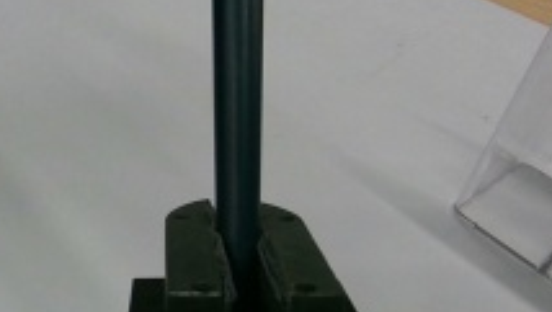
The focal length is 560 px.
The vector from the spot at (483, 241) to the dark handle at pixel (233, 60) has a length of 7.8 inches.
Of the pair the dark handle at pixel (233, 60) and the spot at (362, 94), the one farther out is the spot at (362, 94).
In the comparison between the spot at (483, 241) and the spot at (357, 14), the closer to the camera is the spot at (483, 241).
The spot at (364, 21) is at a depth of 14.9 inches.
